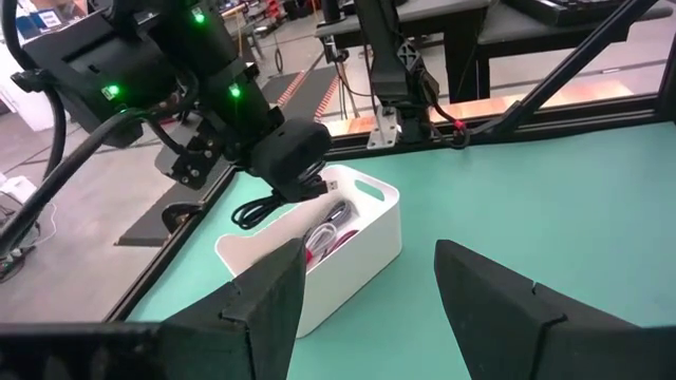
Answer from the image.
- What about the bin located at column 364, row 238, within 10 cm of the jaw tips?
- No.
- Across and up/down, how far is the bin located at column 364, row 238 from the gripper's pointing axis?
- Right by 1.4 cm and down by 11.3 cm.
